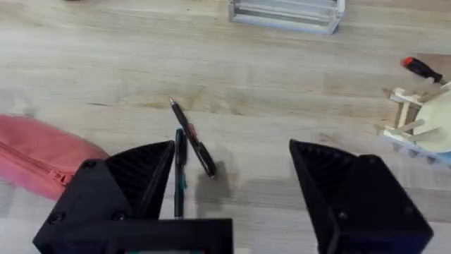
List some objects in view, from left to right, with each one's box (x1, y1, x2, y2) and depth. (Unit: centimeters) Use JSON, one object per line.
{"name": "pink pencil case", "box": [0, 115, 108, 200], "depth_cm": 31.2}
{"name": "black pen", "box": [170, 97, 216, 178], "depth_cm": 37.9}
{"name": "black pen", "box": [174, 128, 187, 219], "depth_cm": 38.5}
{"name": "small wooden chair", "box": [379, 82, 451, 167], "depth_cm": 37.0}
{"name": "screwdriver", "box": [402, 57, 447, 85], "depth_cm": 41.3}

